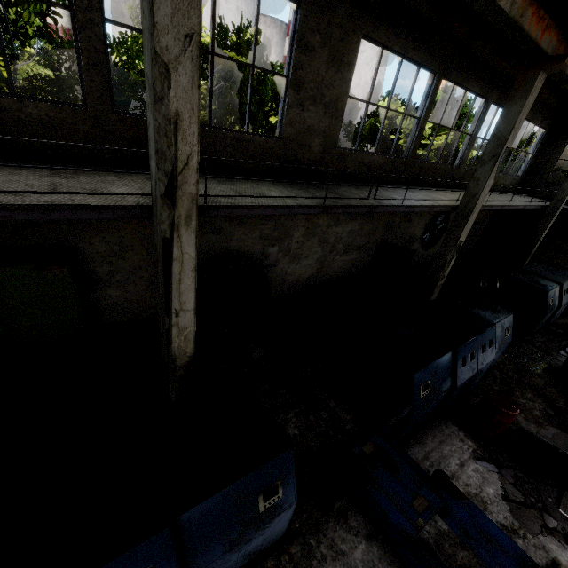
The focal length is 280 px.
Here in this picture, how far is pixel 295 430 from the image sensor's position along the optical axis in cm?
575

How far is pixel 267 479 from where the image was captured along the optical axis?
11.3ft

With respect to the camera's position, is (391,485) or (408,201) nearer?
(391,485)

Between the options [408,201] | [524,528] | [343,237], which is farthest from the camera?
[343,237]

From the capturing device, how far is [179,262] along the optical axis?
399 cm

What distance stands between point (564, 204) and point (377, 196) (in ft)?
44.5

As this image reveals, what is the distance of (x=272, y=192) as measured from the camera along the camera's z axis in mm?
5926

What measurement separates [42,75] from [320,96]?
9080 mm

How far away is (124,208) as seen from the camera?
3.72 meters

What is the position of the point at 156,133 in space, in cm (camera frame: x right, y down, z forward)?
(-143, -169, 319)

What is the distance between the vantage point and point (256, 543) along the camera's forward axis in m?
3.64

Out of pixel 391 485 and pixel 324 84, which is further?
pixel 324 84

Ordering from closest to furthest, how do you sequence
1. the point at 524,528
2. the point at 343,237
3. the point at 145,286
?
1. the point at 524,528
2. the point at 145,286
3. the point at 343,237

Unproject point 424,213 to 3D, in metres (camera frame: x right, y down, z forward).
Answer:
(6.41, -3.21, 12.94)

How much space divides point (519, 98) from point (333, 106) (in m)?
4.82

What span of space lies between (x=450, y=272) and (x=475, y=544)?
9.96m

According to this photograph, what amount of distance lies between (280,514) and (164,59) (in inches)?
211

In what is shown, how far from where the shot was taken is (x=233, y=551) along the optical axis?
328 centimetres

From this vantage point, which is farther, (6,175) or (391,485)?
(6,175)

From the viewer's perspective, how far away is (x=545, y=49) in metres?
6.62

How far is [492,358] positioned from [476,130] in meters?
10.2

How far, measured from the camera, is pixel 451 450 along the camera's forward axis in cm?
595

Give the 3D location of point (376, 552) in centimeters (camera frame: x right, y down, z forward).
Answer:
(139, 402, 425)
